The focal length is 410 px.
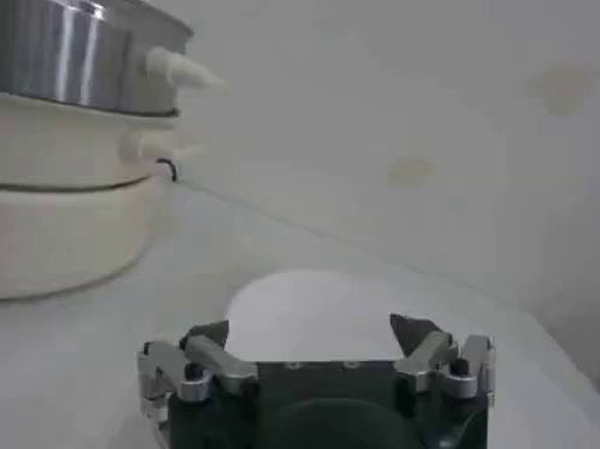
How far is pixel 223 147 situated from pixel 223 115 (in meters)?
0.048

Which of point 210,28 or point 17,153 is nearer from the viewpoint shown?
point 17,153

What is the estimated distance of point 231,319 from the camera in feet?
1.026

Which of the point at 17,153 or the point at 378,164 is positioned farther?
the point at 378,164

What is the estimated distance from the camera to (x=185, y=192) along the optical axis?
2.088ft

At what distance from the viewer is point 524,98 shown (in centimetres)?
55.0

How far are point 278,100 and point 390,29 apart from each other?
183 mm

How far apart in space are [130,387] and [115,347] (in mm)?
41

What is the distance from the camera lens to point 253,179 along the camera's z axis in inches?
25.33

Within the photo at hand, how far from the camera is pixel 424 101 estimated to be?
57.3 cm

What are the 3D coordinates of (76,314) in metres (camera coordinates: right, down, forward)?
(-0.171, 0.068, 0.304)

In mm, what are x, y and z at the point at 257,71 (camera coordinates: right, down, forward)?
(-63, -226, 601)

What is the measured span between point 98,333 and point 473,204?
521 millimetres

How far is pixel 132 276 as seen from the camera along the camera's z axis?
1.236 feet

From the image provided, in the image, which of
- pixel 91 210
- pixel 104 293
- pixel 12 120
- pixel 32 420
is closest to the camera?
pixel 32 420

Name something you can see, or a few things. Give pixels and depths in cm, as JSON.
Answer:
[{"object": "plate", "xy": [315, 311], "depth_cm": 39.4}]

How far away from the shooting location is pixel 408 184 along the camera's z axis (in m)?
0.608

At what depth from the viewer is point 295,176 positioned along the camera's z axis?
2.071 ft
